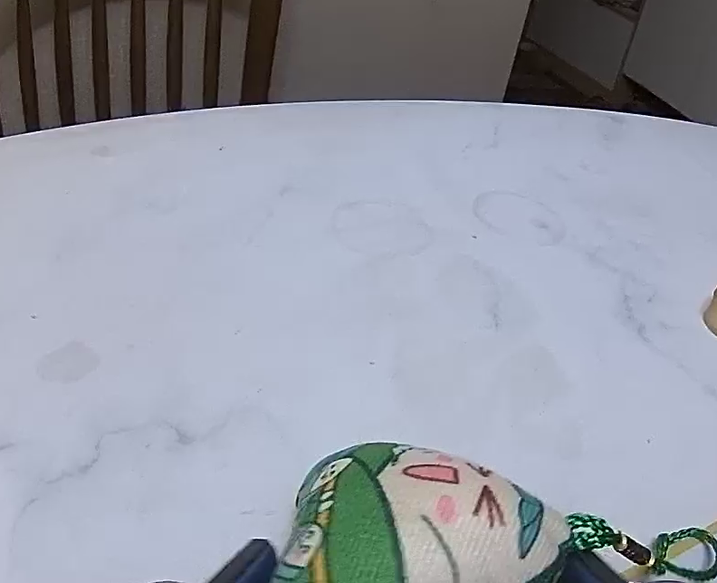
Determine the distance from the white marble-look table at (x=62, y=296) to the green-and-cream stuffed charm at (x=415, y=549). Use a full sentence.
Taking depth into account, the white marble-look table at (x=62, y=296) and the green-and-cream stuffed charm at (x=415, y=549) are 0.178 meters apart.

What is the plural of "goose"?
Geese

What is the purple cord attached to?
The cord is green, not purple, and it's attached to the stuffed charm.

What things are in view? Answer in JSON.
["table", "chair", "stuffed charm", "cord"]

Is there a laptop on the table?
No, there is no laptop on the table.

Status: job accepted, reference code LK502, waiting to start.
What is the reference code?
LK502

